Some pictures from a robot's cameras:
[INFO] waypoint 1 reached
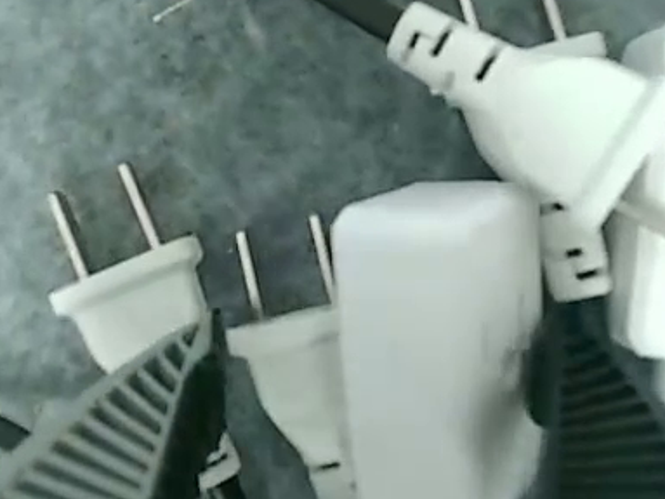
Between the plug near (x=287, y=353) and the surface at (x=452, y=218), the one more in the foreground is the surface at (x=452, y=218).
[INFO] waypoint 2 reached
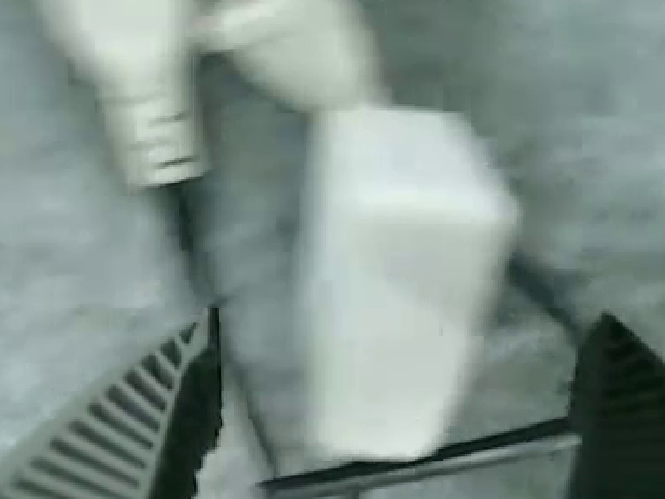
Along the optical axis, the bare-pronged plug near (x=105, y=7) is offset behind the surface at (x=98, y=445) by 2.6 cm.
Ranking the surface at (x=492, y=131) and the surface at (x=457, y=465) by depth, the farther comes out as the surface at (x=457, y=465).
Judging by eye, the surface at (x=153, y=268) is 13.9 cm from the camera.
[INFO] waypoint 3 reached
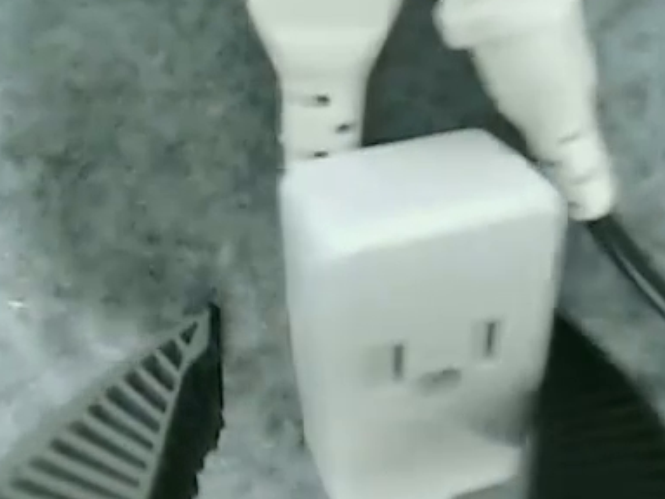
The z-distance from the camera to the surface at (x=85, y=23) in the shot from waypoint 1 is 12.7 cm.
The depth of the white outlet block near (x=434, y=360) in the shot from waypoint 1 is 10.6 cm.
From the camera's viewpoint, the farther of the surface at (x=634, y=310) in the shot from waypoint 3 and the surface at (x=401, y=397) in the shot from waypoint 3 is the surface at (x=634, y=310) in the shot from waypoint 3.
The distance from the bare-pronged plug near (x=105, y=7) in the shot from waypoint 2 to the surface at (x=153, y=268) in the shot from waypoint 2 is 4.6 cm.
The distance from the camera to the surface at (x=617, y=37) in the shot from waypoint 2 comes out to 12.6 cm.
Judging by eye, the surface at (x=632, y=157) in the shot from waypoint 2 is 13.5 cm from the camera.
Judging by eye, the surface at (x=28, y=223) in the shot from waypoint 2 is 13.4 cm from the camera.
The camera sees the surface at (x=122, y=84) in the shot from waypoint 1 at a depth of 12.8 cm.
